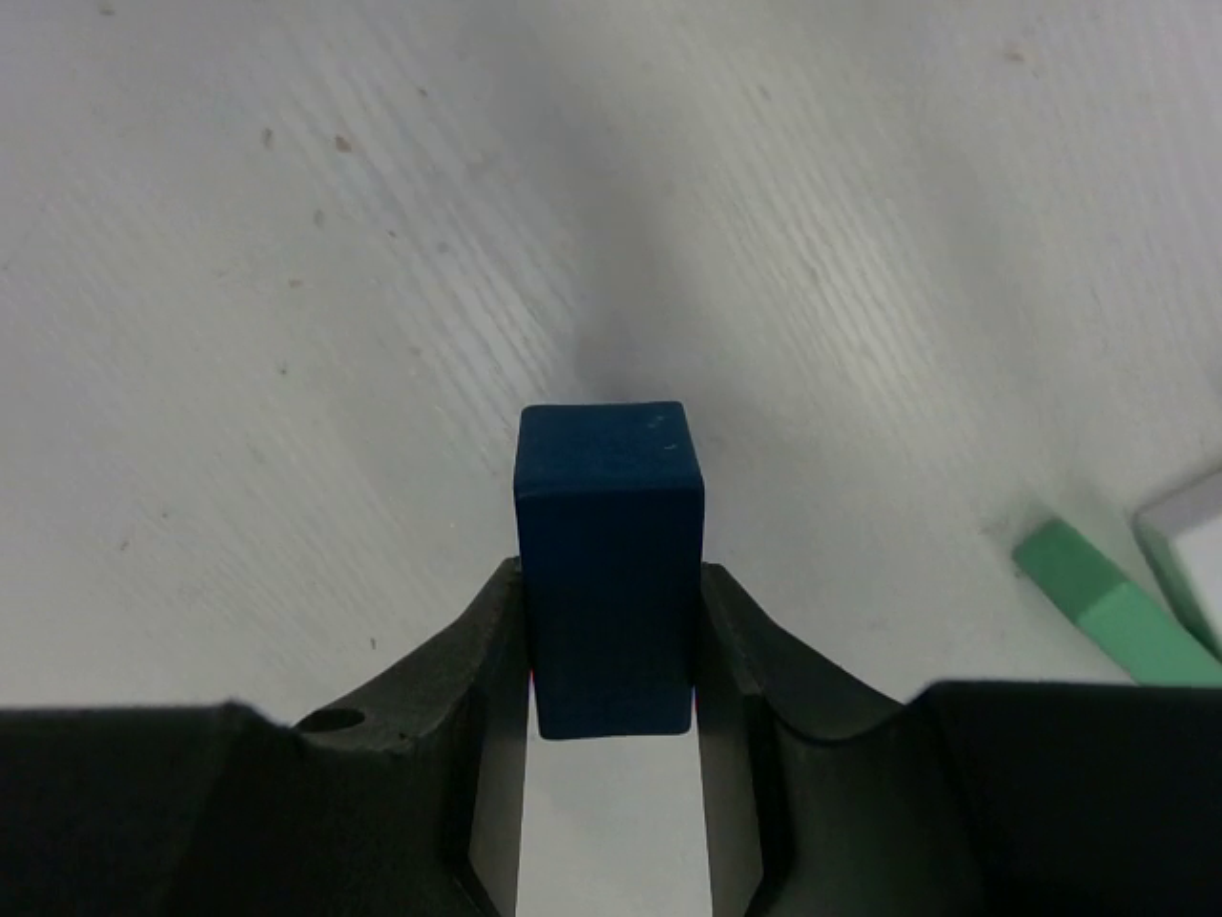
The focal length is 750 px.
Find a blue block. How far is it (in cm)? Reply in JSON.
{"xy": [608, 486], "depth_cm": 11.5}
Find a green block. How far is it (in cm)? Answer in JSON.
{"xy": [1079, 581], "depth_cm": 16.1}
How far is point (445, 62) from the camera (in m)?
0.148
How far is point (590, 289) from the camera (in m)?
0.162
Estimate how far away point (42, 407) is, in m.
0.177
